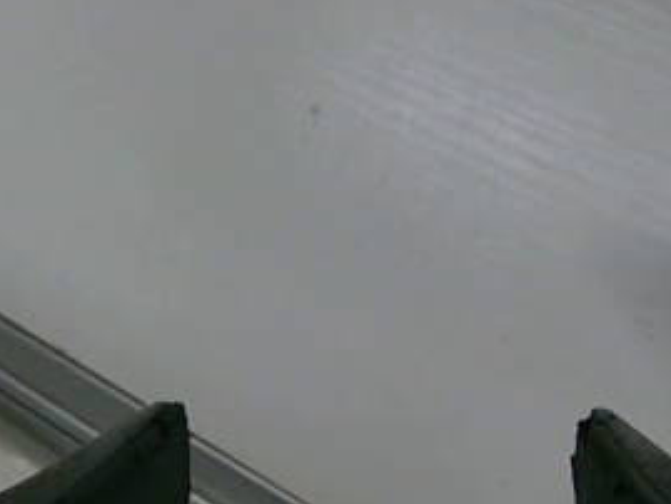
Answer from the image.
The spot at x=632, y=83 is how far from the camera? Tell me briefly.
About 204mm from the camera.

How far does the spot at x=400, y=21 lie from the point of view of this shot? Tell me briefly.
I'd estimate 232mm.

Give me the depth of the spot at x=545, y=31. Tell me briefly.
I'd say 211mm.

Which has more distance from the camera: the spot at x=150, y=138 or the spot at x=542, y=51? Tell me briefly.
It's the spot at x=150, y=138.

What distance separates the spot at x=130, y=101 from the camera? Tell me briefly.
Its depth is about 298mm.

